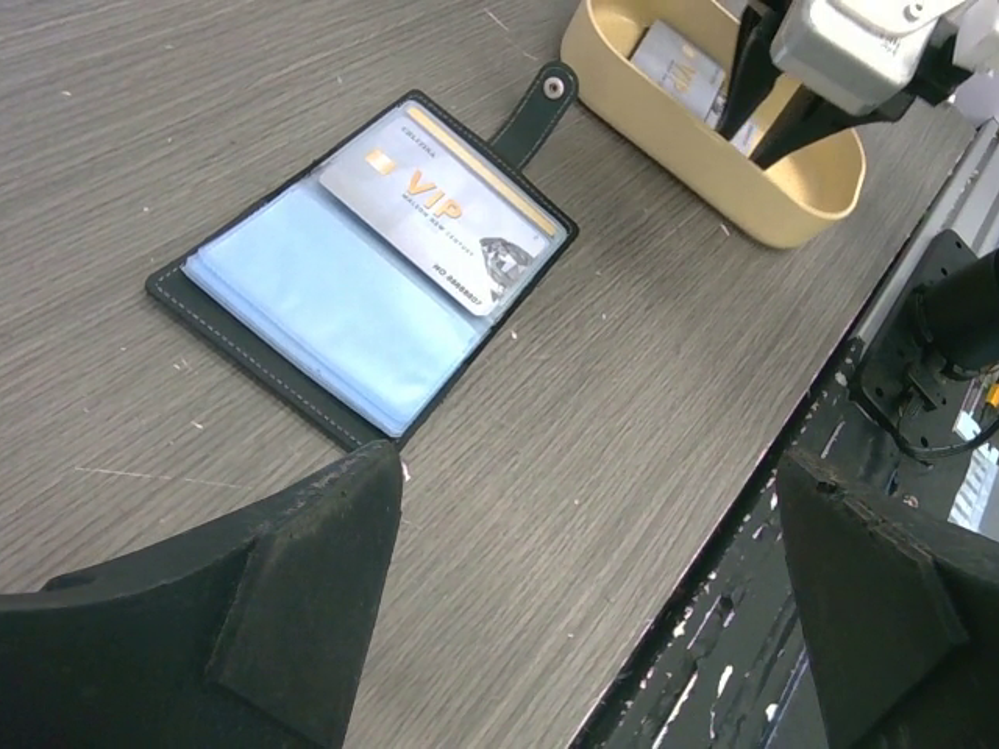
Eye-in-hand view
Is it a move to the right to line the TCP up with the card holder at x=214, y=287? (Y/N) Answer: N.
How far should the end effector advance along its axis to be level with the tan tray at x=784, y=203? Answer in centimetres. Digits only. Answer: 22.4
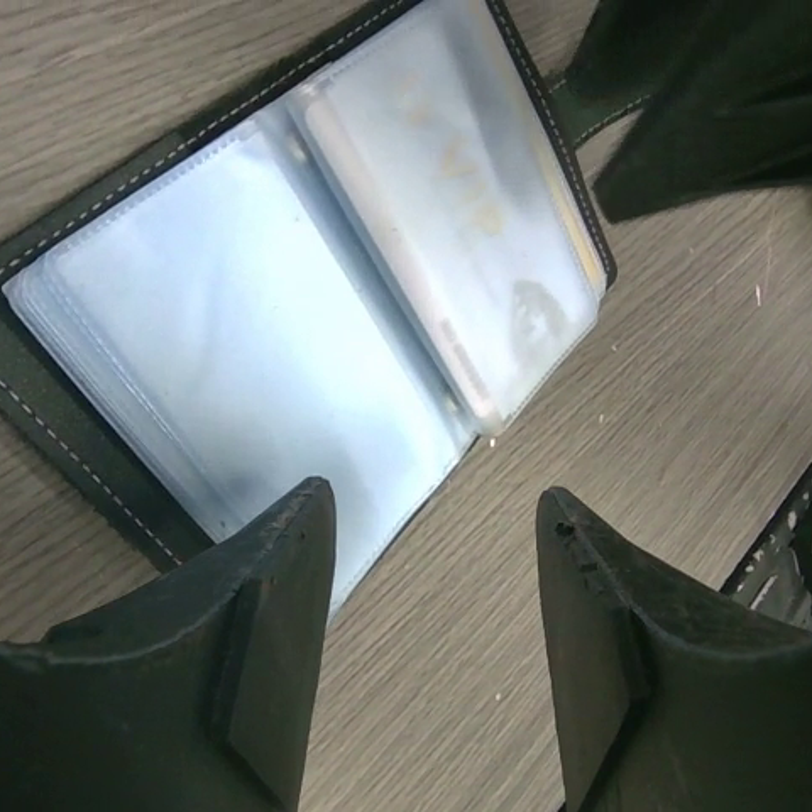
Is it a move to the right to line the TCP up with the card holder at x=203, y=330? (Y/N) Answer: N.
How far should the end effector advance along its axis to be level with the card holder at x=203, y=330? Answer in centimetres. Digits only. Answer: 2.0
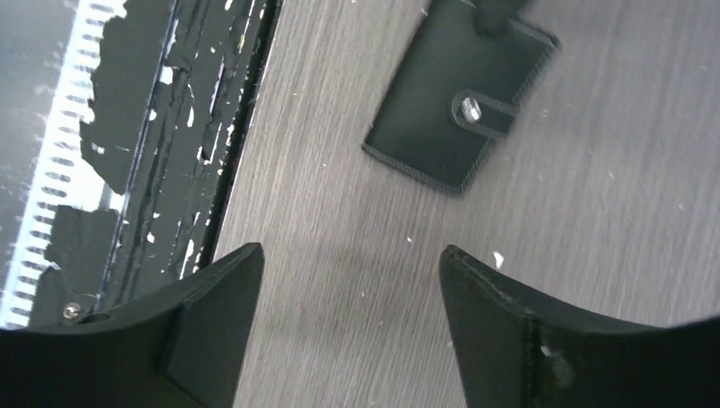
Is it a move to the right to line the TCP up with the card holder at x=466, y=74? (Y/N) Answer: Y.
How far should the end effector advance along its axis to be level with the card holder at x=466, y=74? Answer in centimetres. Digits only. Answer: 10.7
